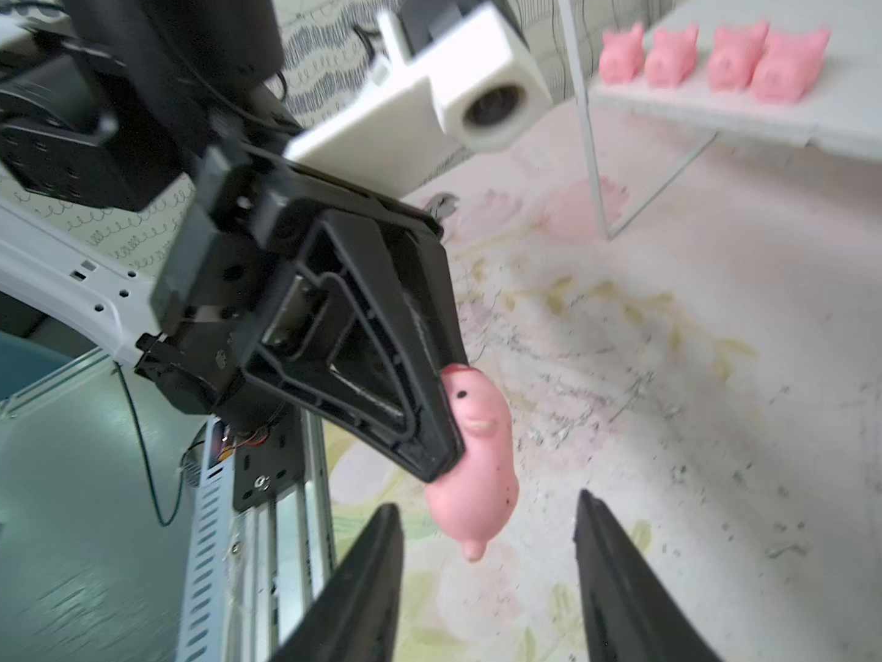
Would the gripper still be short of the pink toy pig at <794, 52> after advancing 4 in in the direction it points? (Y/N)

Y

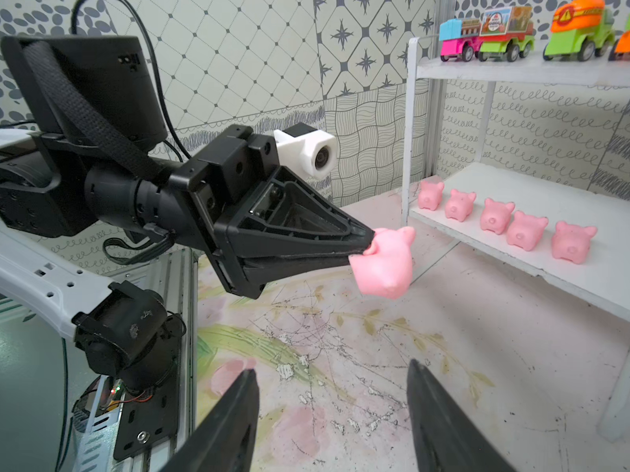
Would the gripper still be short of the thin leg at <406, 205> after advancing 23 in in the direction it points? (Y/N)

N

